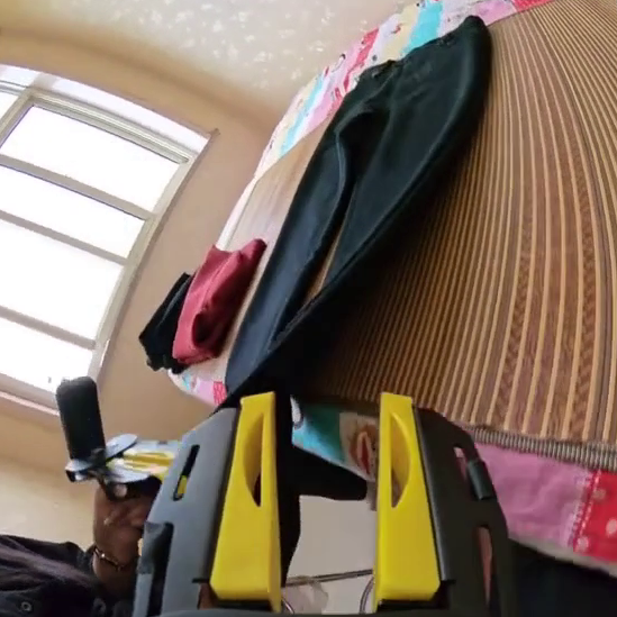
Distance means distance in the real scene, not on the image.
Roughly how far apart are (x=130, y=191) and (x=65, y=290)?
0.667m

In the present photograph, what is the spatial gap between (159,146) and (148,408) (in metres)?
1.553

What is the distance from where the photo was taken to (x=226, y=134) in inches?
71.12

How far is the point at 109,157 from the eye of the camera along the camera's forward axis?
1.652m

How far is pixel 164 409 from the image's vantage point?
1.527 meters

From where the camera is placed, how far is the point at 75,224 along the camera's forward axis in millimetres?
1519

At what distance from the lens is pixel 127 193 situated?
66.27 inches

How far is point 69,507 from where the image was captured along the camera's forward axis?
1031 mm

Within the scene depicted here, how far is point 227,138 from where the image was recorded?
180.8 centimetres

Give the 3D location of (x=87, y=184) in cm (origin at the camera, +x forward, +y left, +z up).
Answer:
(156.0, 125.0, 80.2)

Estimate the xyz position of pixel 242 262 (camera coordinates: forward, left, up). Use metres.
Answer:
(0.674, 0.139, 0.101)

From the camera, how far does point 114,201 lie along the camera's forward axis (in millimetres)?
1625

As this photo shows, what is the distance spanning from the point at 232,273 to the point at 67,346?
4.537 feet

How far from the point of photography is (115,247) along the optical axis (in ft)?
5.303

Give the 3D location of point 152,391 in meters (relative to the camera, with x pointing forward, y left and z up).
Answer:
(1.509, 0.831, -0.393)
